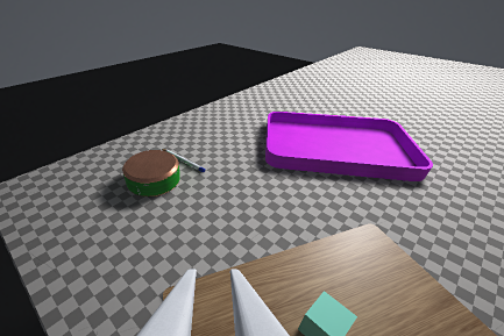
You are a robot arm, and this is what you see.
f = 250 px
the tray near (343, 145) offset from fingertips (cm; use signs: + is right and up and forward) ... (25.3, 1.5, 35.6)
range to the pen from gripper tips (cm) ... 30.4
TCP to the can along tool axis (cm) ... 22.6
